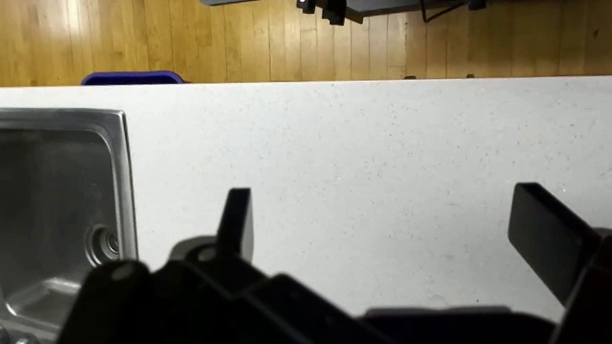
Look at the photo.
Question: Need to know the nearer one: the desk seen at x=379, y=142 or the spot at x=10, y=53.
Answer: the desk seen at x=379, y=142

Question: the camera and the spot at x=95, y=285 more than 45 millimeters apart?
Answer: yes

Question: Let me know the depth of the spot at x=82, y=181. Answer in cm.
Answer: 106.4 centimeters

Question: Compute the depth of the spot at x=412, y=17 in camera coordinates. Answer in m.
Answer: 1.430 meters

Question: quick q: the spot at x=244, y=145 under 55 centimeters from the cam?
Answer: no

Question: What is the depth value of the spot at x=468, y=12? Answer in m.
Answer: 1.370 meters

